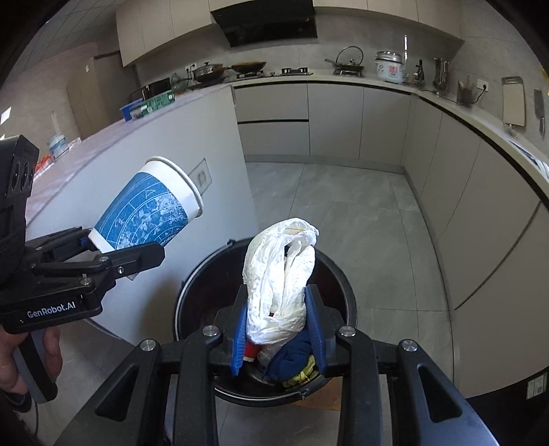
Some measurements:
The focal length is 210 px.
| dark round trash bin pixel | [192, 284] |
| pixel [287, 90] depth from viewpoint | 52.1 in |
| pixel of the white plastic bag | [281, 274] |
